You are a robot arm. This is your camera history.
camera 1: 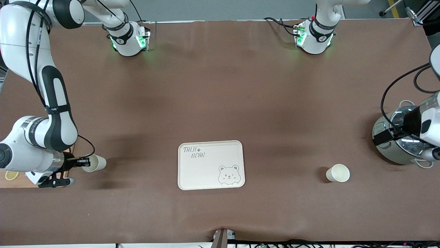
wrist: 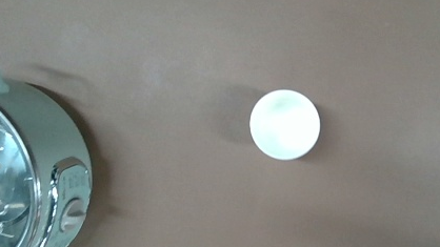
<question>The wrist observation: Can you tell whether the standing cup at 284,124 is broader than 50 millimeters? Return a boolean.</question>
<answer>True</answer>
